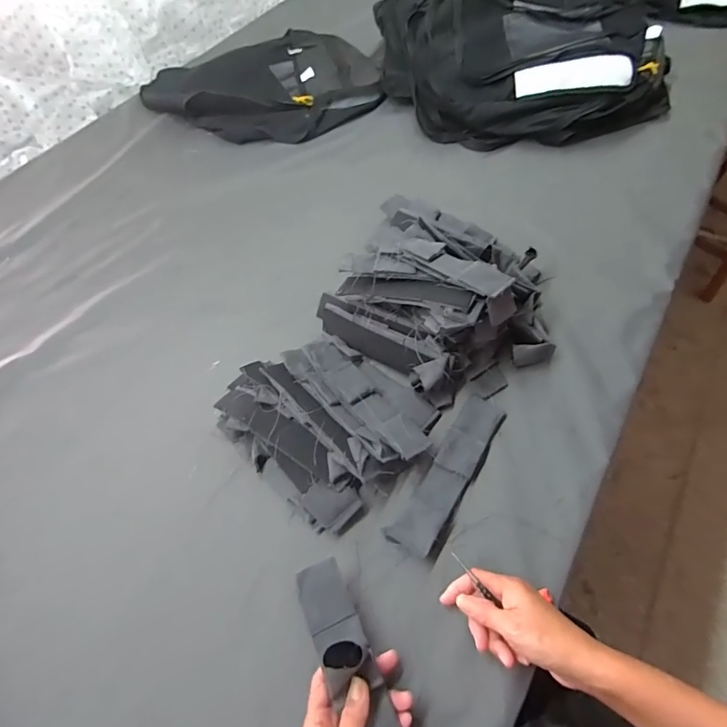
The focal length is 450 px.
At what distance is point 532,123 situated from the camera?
866 mm

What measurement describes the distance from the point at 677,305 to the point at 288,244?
4.749 feet

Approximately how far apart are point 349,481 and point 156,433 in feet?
0.879

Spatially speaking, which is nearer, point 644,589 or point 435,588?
point 435,588

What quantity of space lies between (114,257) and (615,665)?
875 millimetres

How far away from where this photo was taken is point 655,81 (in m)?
0.891

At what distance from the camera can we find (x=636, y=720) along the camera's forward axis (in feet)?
1.209

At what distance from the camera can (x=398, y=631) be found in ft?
1.494

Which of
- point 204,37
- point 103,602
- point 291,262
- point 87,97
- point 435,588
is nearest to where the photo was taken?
point 435,588

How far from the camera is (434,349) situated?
0.563 metres

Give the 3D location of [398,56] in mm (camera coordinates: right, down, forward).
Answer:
(80, -696, 989)

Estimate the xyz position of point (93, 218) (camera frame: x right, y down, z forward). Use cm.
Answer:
(-52.0, -28.2, 85.8)

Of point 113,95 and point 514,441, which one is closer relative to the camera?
point 514,441

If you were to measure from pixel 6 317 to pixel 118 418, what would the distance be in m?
0.311

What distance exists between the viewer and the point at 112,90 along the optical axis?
3.933 feet

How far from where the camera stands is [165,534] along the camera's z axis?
553 mm

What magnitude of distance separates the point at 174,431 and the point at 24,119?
112.2 centimetres

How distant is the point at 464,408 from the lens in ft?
1.857

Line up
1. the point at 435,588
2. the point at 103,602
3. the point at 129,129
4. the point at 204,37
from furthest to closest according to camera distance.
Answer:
the point at 204,37 → the point at 129,129 → the point at 103,602 → the point at 435,588

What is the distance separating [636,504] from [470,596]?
99.0cm

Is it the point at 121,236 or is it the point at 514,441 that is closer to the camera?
the point at 514,441

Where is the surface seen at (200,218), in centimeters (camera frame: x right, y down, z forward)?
(-30.5, -27.3, 83.1)

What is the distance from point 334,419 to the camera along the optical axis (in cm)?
53.3
